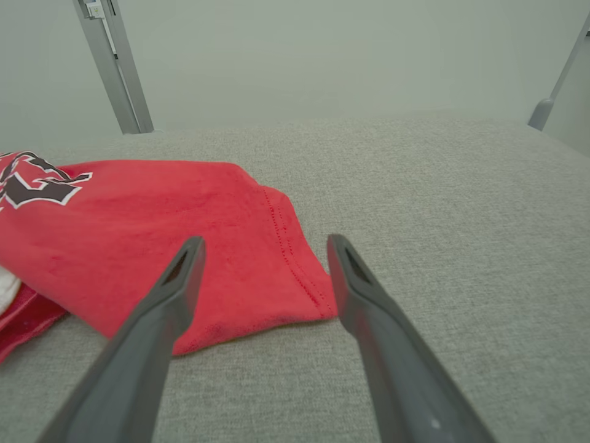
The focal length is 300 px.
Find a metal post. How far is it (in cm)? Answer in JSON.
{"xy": [113, 67], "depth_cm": 60.7}
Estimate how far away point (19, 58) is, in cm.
58.3
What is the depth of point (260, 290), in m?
0.163
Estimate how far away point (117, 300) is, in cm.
14.8
